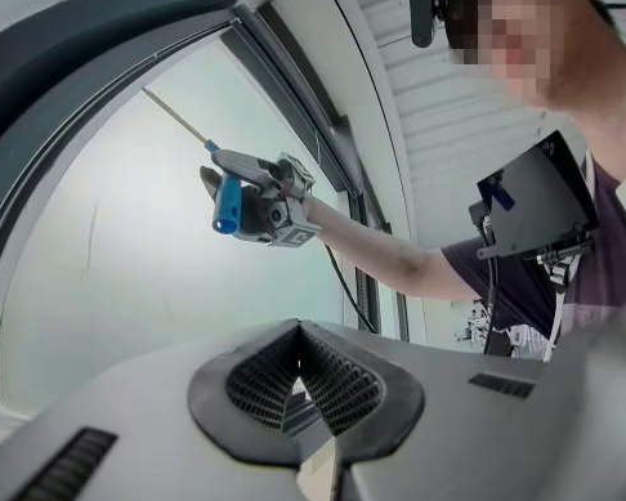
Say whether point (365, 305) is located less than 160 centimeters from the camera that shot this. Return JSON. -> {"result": true}
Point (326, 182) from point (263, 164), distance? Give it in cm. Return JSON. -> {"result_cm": 58.6}
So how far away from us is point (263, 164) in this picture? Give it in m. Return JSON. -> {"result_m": 0.242}
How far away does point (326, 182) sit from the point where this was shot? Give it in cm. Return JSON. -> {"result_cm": 78.8}
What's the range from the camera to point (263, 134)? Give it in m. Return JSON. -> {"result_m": 0.451}
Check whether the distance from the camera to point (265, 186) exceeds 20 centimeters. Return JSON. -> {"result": true}
